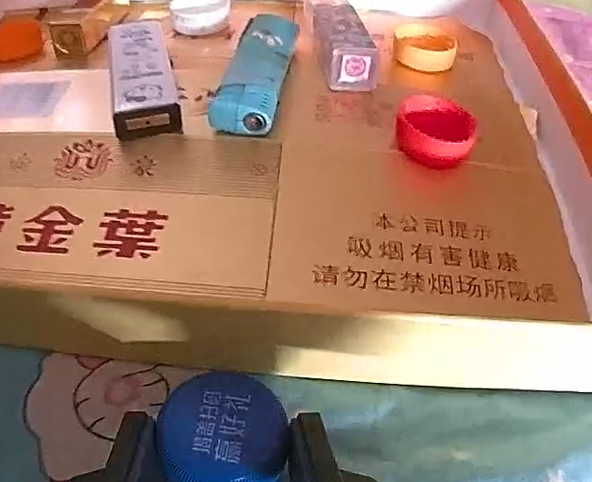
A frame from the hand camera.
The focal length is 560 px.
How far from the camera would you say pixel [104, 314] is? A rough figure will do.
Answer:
13 cm
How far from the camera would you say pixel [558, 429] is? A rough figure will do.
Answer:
13 cm
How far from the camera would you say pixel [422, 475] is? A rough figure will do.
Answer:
12 cm
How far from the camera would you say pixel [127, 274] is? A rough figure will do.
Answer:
16 cm
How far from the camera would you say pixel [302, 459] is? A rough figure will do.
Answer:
10 cm
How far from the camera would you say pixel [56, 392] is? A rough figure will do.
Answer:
13 cm
